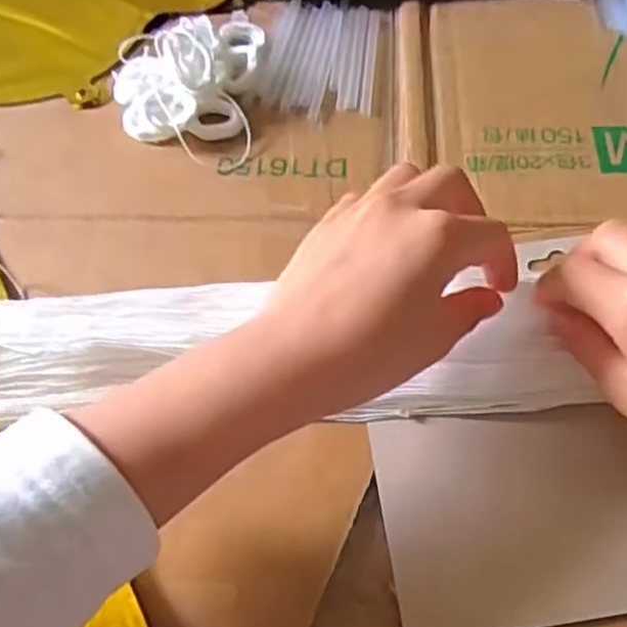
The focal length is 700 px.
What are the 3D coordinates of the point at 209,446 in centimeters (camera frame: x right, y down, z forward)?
(-2.9, 3.8, 19.7)

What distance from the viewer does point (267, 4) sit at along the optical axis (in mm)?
437

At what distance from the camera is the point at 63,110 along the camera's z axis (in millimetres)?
405

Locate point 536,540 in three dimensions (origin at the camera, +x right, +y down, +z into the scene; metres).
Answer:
(0.084, 0.085, 0.246)

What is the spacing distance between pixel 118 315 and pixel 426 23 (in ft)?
0.838

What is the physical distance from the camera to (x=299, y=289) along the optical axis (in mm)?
221

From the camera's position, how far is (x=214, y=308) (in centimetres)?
29.1

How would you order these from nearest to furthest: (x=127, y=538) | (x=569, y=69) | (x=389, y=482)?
1. (x=127, y=538)
2. (x=389, y=482)
3. (x=569, y=69)

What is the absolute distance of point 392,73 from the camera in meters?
0.400

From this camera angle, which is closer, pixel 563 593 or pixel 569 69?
pixel 563 593

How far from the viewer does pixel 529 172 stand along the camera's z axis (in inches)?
13.63

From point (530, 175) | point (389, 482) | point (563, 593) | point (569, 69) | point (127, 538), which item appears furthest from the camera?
point (569, 69)

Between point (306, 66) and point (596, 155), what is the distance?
0.161m

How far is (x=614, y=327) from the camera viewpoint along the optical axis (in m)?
0.221

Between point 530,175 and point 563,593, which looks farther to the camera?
point 530,175

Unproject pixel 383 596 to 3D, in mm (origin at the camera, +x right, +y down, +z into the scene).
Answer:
(25, 101, 236)

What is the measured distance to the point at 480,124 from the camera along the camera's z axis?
0.368 meters

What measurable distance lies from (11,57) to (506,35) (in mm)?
277

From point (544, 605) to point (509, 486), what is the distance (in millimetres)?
47

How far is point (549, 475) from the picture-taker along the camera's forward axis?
259mm

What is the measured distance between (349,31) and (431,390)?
0.243 m

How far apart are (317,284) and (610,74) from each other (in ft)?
0.848
